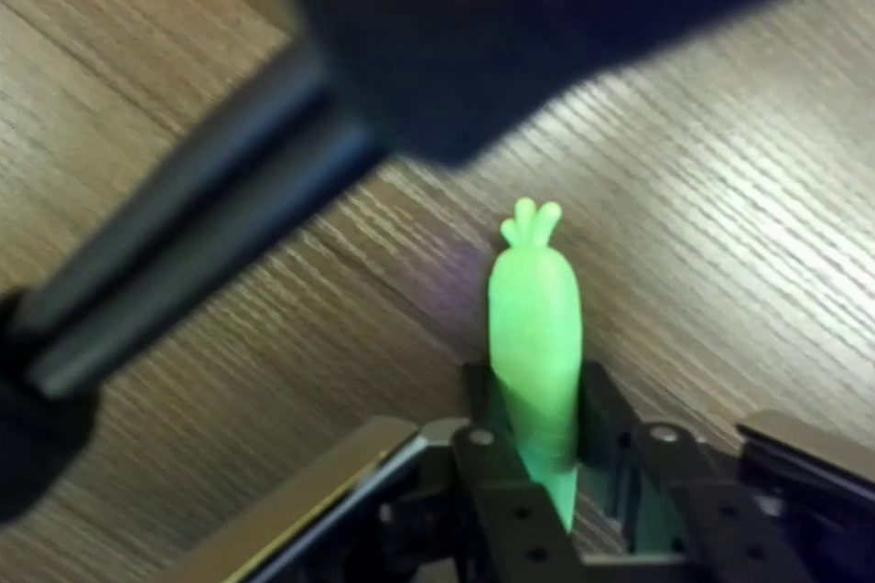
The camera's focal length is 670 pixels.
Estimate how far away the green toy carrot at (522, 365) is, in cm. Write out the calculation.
True span ≈ 2.2 cm
Opposite edges: (489, 365), (582, 365)
Apparent span = 582 − 489 = 93 px
Distance from the camera = focal length × true span / apparent span = 670 × 2.2 / 93 = 15.8 cm
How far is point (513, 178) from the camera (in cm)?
16.8
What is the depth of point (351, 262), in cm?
17.1
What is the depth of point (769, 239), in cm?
16.9
